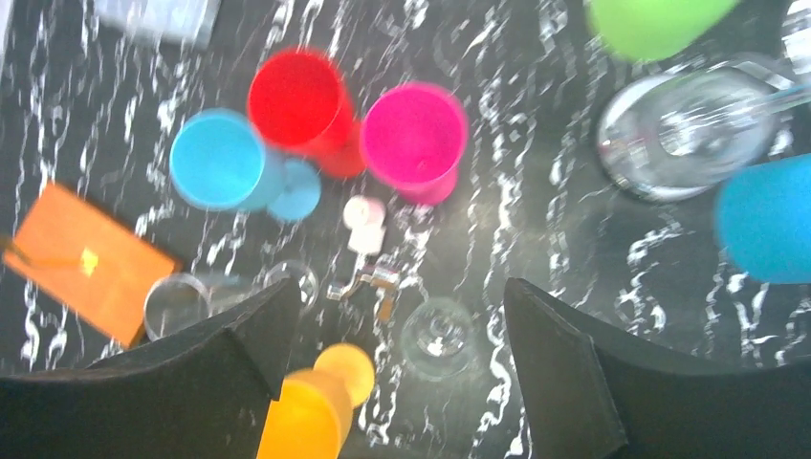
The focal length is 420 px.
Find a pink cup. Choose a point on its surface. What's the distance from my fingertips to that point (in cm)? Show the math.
Where the fingertips would meet: at (401, 287), depth ≈ 14.9 cm
Pink cup: at (415, 123), depth ≈ 37.2 cm
Ahead = object depth - fingertip depth = 37.2 - 14.9 = 22.3 cm
Right of the fingertips ≈ 1.0 cm
Down from the fingertips ≈ -11.8 cm
Distance = √(ahead² + right² + down²) = √(22.3² + 1.0² + (-11.8)²) = 25.2 cm
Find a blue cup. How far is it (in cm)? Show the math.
Location: (764, 198)
Edges: (763, 163), (763, 280)
Size in pixels = 280 - 163 = 117 px
True size ≈ 7.8 cm
Distance from the camera = focal length × true size / size in pixels = 420 × 7.8 / 117 = 28.0 cm
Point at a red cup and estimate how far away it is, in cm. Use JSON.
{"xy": [299, 104], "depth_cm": 39.7}
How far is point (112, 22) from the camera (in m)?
0.552
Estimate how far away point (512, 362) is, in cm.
47.1
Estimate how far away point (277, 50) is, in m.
0.524
